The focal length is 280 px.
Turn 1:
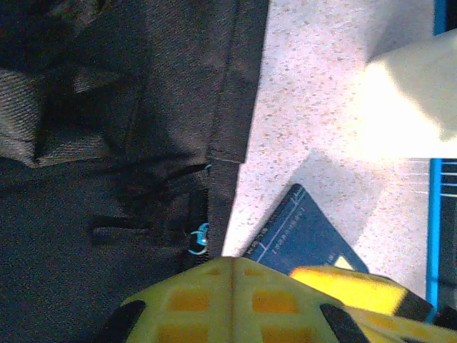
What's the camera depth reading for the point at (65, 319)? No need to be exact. 15 centimeters
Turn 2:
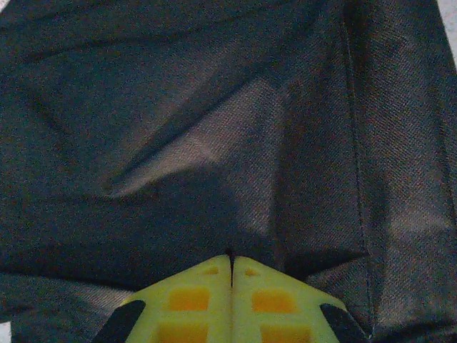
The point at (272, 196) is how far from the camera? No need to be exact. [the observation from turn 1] 24 centimeters
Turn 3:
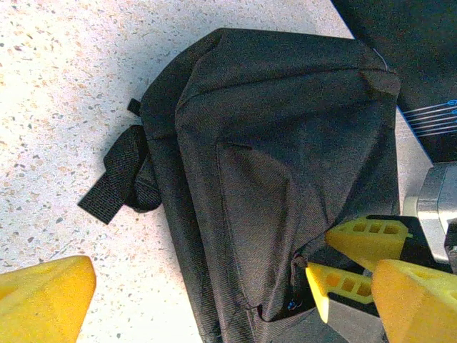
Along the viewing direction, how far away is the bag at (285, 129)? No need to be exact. 22 centimeters
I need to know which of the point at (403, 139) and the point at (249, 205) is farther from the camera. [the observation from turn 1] the point at (403, 139)
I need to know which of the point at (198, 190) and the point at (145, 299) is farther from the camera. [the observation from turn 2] the point at (198, 190)
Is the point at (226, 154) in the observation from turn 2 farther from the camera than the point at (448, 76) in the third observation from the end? no
